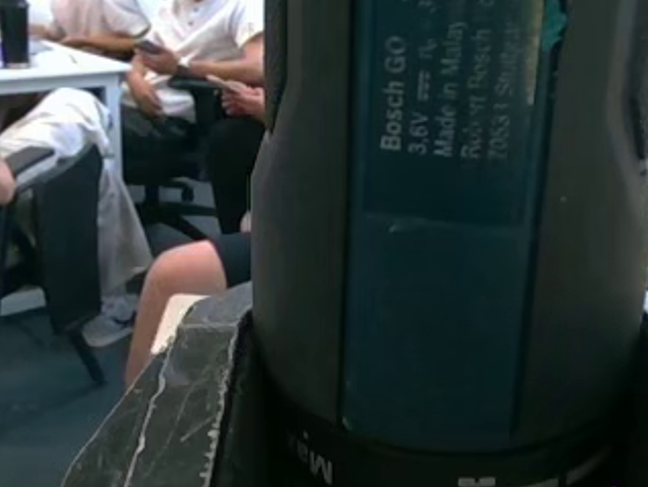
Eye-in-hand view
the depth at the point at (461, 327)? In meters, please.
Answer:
Around 0.066 meters.
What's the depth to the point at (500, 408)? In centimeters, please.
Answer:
I'd estimate 6.8 centimeters.
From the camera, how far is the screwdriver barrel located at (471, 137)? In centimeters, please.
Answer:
Its depth is about 6.1 centimeters.
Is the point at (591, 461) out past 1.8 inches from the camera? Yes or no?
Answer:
Yes.
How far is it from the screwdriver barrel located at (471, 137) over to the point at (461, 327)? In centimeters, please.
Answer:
Close to 1.6 centimeters.
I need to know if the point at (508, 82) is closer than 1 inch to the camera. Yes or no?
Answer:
No.
